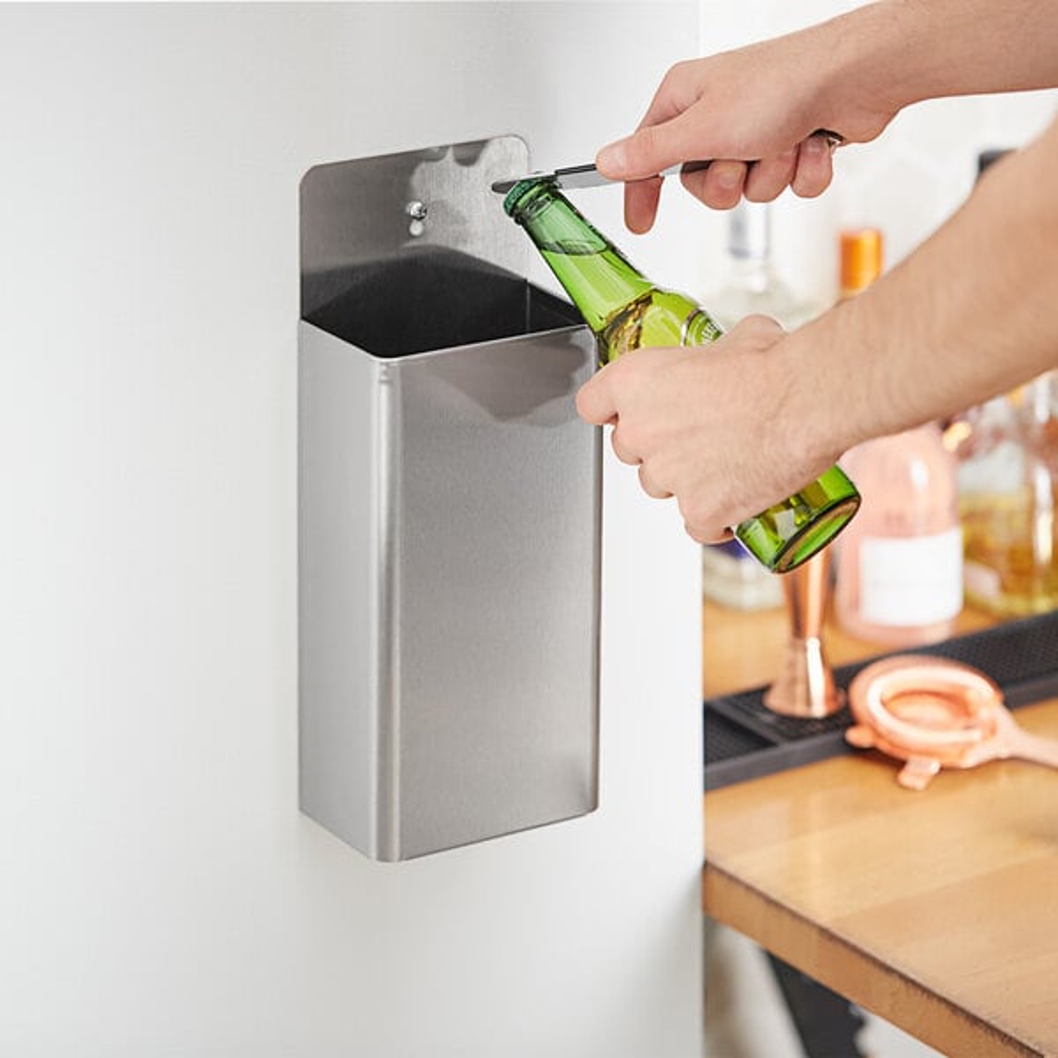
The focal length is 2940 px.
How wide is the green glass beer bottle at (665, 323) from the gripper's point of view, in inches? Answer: roughly 2.2 in
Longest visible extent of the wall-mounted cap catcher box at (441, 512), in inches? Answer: roughly 13.2 in
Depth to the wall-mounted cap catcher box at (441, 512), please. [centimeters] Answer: roughly 139.3 cm
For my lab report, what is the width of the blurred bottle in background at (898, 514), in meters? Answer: roughly 0.075 m
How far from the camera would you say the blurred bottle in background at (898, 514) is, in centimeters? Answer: roughly 191.2 cm
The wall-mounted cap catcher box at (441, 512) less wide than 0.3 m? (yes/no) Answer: yes
